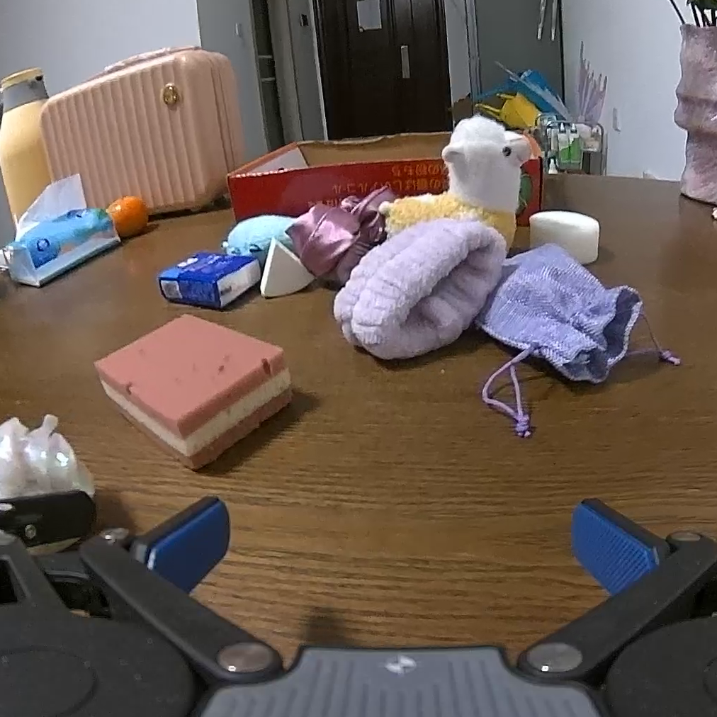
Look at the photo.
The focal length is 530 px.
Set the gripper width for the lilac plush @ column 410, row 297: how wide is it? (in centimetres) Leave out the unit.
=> 9.6
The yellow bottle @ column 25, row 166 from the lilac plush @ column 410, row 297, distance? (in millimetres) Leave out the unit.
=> 789
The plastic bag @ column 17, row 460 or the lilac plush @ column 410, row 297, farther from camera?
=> lilac plush
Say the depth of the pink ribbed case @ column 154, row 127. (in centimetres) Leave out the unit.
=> 60.7
